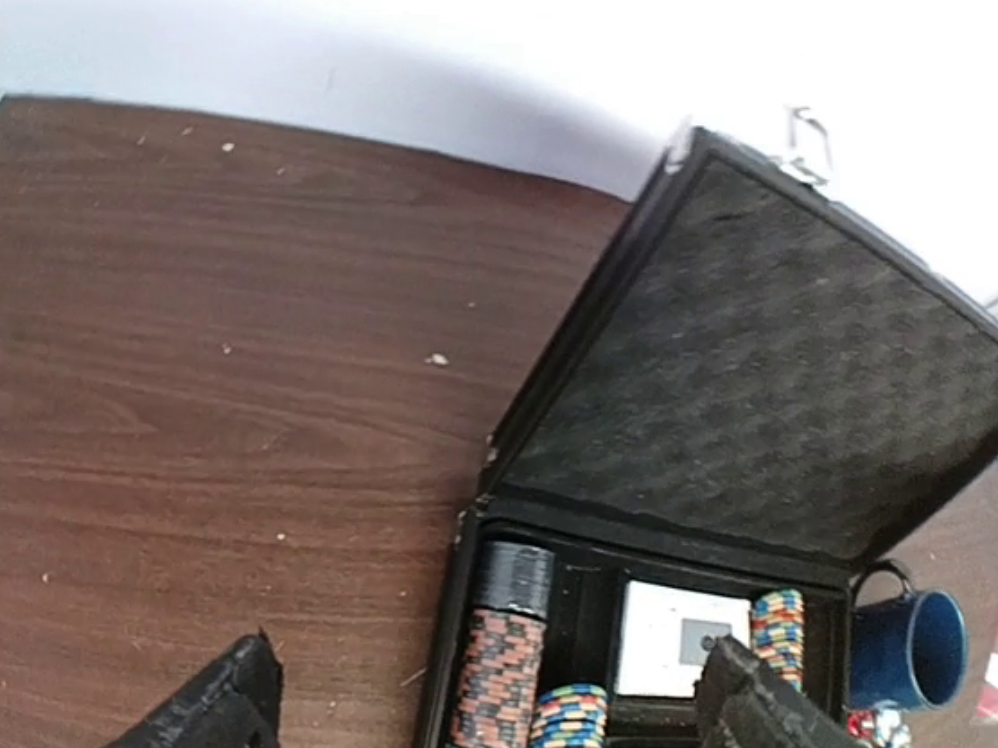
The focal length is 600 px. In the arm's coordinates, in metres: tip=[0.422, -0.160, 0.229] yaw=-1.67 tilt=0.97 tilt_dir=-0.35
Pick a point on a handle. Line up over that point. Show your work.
Handle: at (894, 567)
Spot straight below the gripper: (343, 661)
Gap right in the image ≈ 0.351 m
Gap up in the image ≈ 0.040 m
Image right, in the arm's axes = (cos(yaw), sin(yaw)) = (cos(-1.67), sin(-1.67)) = (-0.099, -0.995)
Image up, in the arm's axes = (-sin(yaw), cos(yaw)) = (0.995, -0.099)
Move = gap right × image right + gap up × image up = 0.351 × (-0.099, -0.995) + 0.040 × (0.995, -0.099) = (0.005, -0.353) m
Target = tip + move = (0.422, -0.160) + (0.005, -0.353) = (0.427, -0.513) m
Distance to move = √(0.005² + (-0.353)²) = 0.353 m
Lined up already (within 0.02 m)? 0.353 ≥ 0.02, so no
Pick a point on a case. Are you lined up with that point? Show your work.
Case: at (760, 393)
Spot straight below the gripper: (343, 661)
Gap right in the image ≈ 0.165 m
Gap up in the image ≈ 0.117 m
Image right, in the arm's axes = (cos(yaw), sin(yaw)) = (cos(-1.67), sin(-1.67)) = (-0.099, -0.995)
Image up, in the arm's axes = (-sin(yaw), cos(yaw)) = (0.995, -0.099)
Move = gap right × image right + gap up × image up = 0.165 × (-0.099, -0.995) + 0.117 × (0.995, -0.099) = (0.100, -0.176) m
Target = tip + move = (0.422, -0.160) + (0.100, -0.176) = (0.522, -0.336) m
Distance to move = √(0.100² + (-0.176)²) = 0.202 m
Lined up (within 0.02 m)? 0.202 ≥ 0.02, so no
